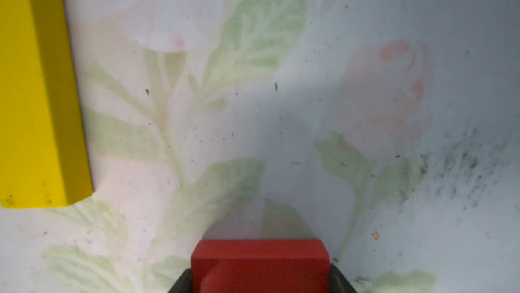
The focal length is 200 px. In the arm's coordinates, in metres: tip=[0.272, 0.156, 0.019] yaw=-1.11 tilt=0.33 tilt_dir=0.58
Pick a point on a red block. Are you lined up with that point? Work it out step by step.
Red block: at (260, 288)
Going straight down, the gripper lands at: (254, 273)
Error right in the image ≈ 0.002 m
Error up in the image ≈ 0.002 m
Image right, in the arm's axes = (cos(yaw), sin(yaw)) = (cos(-1.11), sin(-1.11)) = (0.445, -0.896)
Image up, in the arm's axes = (-sin(yaw), cos(yaw)) = (0.896, 0.445)
Move = error right × image right + error up × image up = 0.002 × (0.445, -0.896) + 0.002 × (0.896, 0.445) = (0.003, -0.001) m
Target = tip + move = (0.272, 0.156) + (0.003, -0.001) = (0.275, 0.155) m
Distance to move = √(0.003² + (-0.001)²) = 0.003 m
Lined up (within 0.02 m)? 0.003 < 0.02, so yes
